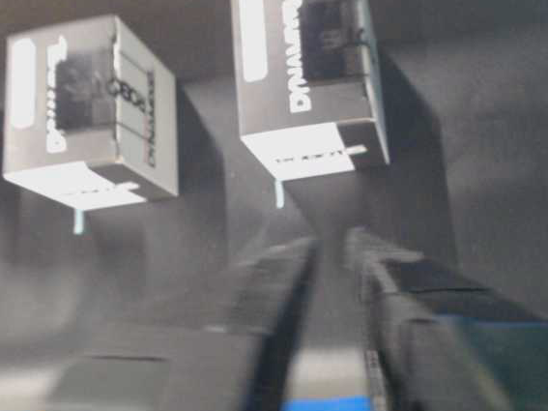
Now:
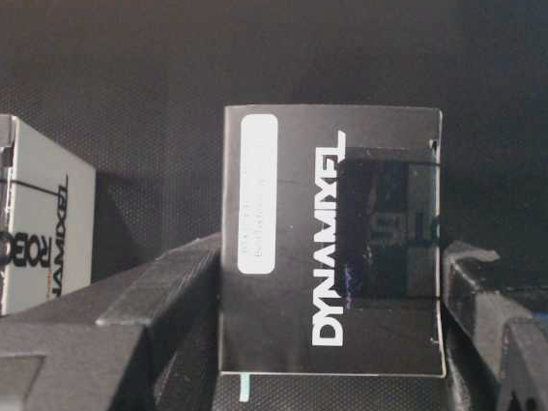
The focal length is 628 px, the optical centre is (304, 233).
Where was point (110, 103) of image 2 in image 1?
[180, 35]
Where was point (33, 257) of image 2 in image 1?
[134, 101]
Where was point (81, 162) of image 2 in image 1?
[164, 67]
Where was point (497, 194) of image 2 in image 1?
[442, 44]
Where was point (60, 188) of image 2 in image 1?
[148, 72]
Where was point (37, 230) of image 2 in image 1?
[135, 86]
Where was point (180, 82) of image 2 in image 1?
[222, 14]
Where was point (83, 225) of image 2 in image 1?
[168, 105]
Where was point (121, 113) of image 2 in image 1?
[187, 40]
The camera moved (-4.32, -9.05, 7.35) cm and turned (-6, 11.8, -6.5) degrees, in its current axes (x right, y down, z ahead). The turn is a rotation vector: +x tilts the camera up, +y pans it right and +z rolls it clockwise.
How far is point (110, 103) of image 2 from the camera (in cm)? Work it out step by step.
Match in image 1: (180, 35)
Lens distortion: small
Corrected for the turn = (180, 35) rotated by (6, -11.8, 6.5) degrees = (60, -78)
Shift in y = -78 - 103 = -181 px
Pixels from centre = -78 - 233 = -311 px
Depth = (focal length · move down - pixels from centre · move ahead) / shift = (628 · (-9.05) - (-311) · 7.35) / (-181) = (-5683.4 - (-2285.85)) / (-181) = -3397.55 / (-181) = 18.8 cm
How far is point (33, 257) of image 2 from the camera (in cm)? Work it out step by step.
Match in image 1: (134, 101)
Lens distortion: small
Corrected for the turn = (134, 101) rotated by (6, -11.8, 6.5) degrees = (-1, -12)
Shift in y = -12 - 257 = -269 px
Pixels from centre = -12 - 233 = -245 px
Depth = (focal length · move down - pixels from centre · move ahead) / shift = (628 · (-9.05) - (-245) · 7.35) / (-269) = (-5683.4 - (-1800.75)) / (-269) = -3882.65 / (-269) = 14.4 cm
